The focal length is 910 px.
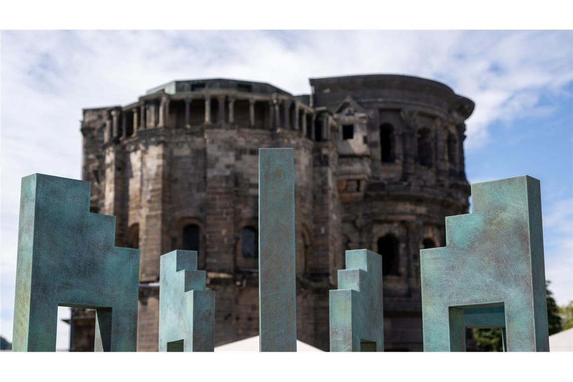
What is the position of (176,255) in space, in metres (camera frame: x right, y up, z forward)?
(-2.45, -1.43, 20.36)

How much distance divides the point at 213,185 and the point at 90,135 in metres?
10.4

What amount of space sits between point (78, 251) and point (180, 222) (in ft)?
69.2

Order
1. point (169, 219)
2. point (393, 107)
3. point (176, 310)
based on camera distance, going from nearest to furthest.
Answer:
point (176, 310), point (169, 219), point (393, 107)

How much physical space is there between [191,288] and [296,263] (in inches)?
724

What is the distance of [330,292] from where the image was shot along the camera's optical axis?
20031 mm

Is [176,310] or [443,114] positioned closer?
[176,310]

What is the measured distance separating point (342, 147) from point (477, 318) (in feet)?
78.9

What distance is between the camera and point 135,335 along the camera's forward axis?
56.3ft

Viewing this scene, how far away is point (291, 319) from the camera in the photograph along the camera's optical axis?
1463 centimetres

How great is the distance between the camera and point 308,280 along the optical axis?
123 feet

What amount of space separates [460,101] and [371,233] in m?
8.85

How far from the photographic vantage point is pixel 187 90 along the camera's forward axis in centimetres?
3884

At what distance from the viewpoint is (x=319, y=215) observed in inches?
1538

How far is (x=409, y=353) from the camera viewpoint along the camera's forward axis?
43.4 feet

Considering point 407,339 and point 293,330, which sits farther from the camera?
point 407,339

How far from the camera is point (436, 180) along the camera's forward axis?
146ft

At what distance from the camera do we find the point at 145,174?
37375mm

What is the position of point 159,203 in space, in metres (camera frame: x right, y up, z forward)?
(-5.11, -0.52, 36.72)

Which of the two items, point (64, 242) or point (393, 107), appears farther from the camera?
point (393, 107)

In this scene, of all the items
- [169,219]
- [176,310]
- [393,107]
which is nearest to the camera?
[176,310]

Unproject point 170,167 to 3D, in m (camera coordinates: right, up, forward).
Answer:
(-4.73, 0.97, 37.22)

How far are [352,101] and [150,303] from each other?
1344cm
